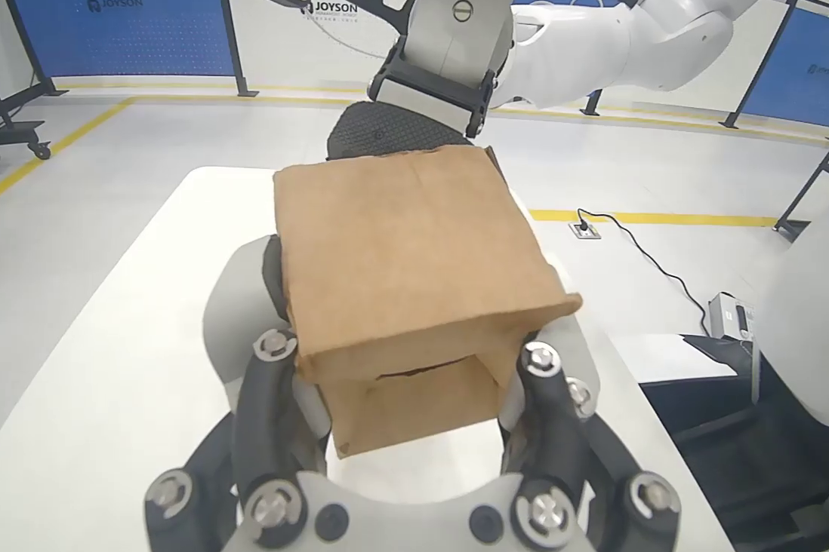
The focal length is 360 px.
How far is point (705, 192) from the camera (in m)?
2.150
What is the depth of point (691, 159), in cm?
254.0
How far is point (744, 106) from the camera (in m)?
3.219
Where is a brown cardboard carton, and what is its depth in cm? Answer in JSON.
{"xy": [419, 280], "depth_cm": 9.1}
